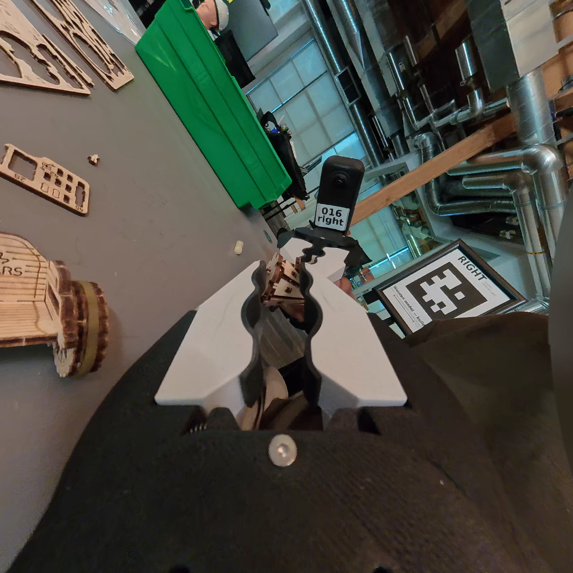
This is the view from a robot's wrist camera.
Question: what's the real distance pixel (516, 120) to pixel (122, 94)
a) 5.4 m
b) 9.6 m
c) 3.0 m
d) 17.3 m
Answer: c

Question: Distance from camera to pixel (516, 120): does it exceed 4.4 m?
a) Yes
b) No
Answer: b

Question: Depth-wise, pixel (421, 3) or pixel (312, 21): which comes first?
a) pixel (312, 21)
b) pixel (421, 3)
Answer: b

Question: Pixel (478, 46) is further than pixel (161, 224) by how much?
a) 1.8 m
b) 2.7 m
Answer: a

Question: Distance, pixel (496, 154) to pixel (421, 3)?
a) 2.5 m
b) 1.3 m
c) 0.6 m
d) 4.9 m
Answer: a

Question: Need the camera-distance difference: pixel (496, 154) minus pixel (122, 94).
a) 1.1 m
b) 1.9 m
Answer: b

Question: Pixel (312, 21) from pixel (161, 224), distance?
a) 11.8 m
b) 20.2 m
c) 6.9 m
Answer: c

